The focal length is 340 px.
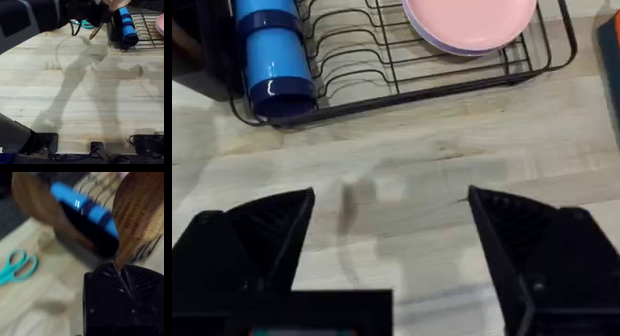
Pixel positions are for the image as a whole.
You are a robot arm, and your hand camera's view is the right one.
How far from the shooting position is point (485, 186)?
47.0 centimetres

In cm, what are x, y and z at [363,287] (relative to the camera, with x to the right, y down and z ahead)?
(-4.3, 15.3, 44.0)

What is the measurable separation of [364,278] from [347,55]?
30.1cm

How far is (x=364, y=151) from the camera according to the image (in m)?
0.46

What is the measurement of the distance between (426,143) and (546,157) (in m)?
0.17

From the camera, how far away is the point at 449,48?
425 mm

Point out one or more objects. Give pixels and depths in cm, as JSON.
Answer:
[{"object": "rack", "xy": [439, 64], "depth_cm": 48.0}, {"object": "blue cylindrical cup", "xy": [274, 51], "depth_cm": 37.1}]

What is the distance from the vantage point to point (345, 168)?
0.45 metres

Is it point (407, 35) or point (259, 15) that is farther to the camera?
point (407, 35)

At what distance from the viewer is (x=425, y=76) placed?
0.47 meters

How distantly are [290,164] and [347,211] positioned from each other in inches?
3.86

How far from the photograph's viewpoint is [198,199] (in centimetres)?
43.2

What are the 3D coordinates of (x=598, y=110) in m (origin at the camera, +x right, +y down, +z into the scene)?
(0.291, -0.083, 0.496)

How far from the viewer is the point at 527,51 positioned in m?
0.49

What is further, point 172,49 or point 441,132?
point 441,132

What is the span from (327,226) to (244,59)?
227 mm

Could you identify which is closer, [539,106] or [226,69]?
[226,69]

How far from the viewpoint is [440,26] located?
0.44 meters
